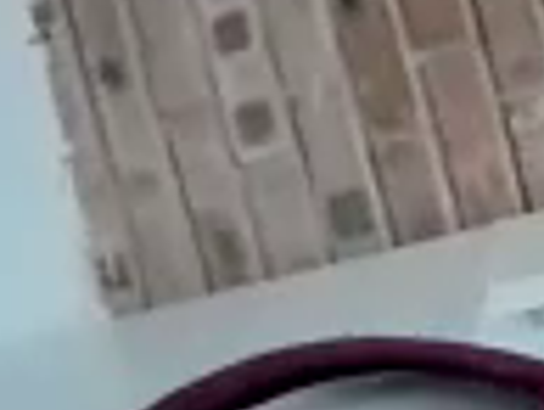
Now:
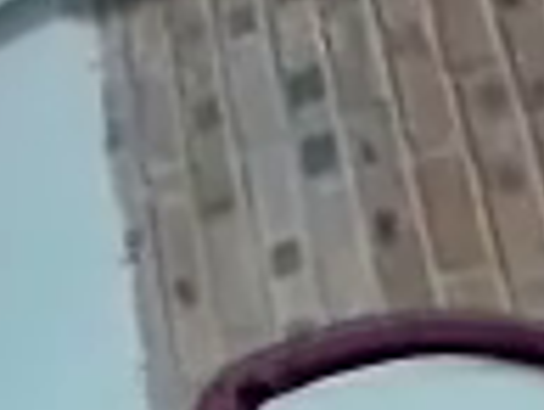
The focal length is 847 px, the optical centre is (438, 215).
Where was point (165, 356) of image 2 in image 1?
[93, 146]
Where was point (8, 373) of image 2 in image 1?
out of view
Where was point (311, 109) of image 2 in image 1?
out of view
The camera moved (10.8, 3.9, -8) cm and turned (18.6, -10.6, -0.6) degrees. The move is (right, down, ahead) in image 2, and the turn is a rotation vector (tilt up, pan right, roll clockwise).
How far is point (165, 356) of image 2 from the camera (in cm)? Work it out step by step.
In image 1: (93, 146)
Lens distortion: too large to triangulate
Estimated depth ≈ 85.7 cm
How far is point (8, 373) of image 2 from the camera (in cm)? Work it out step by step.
In image 1: out of view, so can't triangulate
Estimated depth ≈ 85.5 cm
